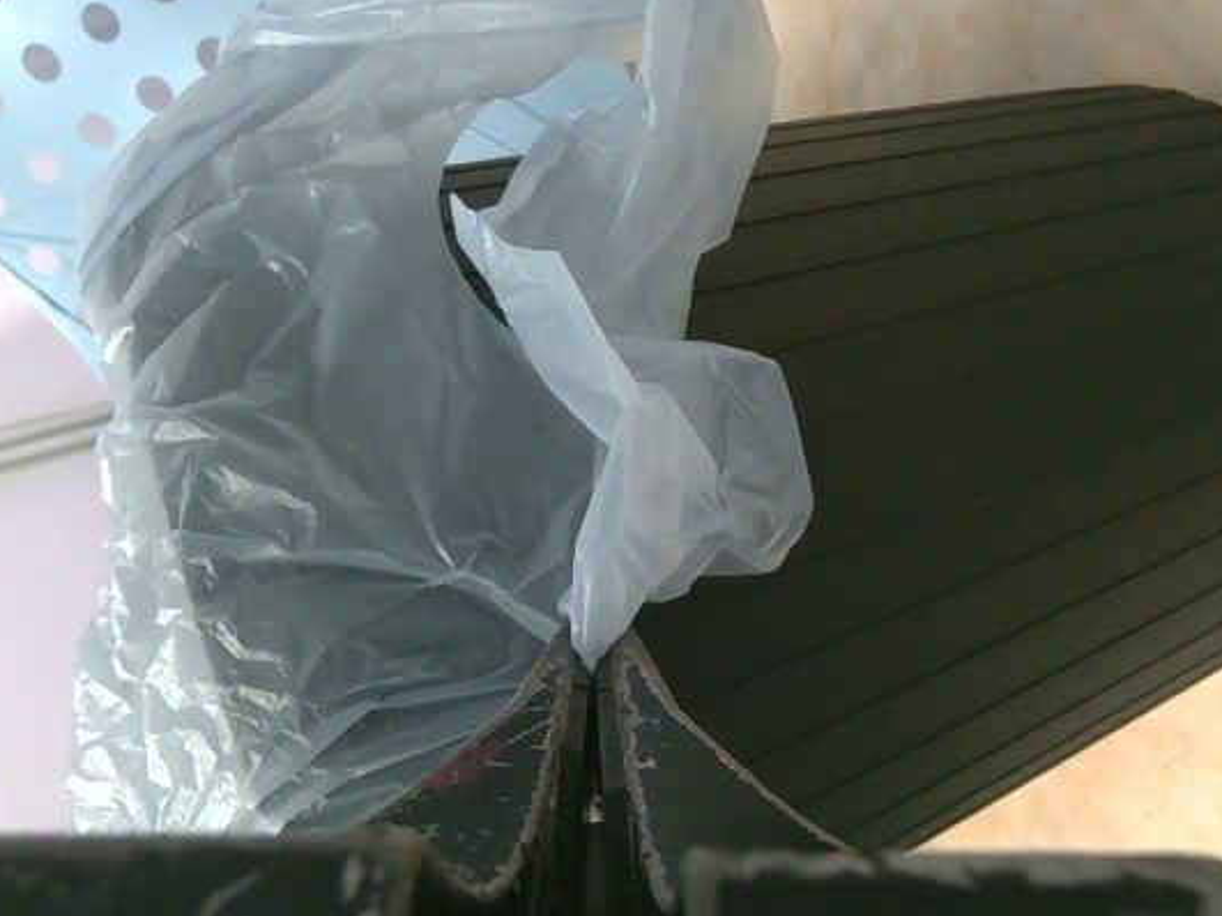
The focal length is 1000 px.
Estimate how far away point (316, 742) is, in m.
0.160
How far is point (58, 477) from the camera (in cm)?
90.9
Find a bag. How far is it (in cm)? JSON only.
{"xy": [417, 479], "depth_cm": 17.1}
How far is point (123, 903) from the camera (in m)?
0.032
